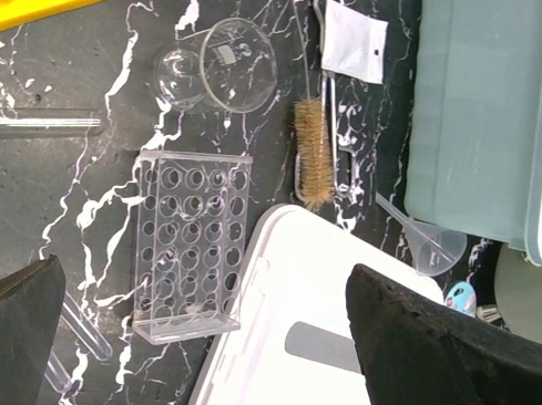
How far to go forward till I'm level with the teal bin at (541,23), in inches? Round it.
11 in
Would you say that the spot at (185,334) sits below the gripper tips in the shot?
yes
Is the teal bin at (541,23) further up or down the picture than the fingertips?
up
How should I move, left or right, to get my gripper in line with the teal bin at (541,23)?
right
